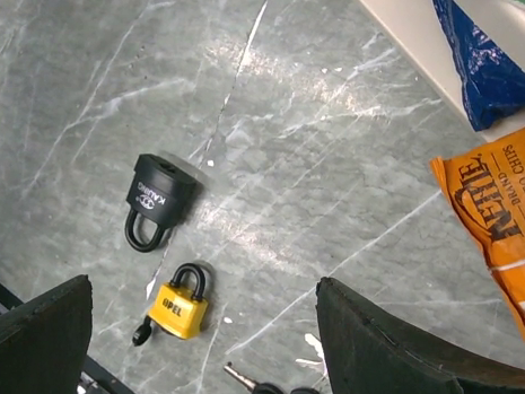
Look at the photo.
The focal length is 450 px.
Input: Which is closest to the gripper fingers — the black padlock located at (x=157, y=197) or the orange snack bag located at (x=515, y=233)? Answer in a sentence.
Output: It would be the orange snack bag.
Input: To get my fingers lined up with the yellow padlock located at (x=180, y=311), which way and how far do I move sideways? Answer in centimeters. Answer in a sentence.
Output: That's 3.1 cm left.
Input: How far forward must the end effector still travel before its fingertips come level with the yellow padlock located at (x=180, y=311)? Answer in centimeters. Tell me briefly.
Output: 11.6 cm or so.
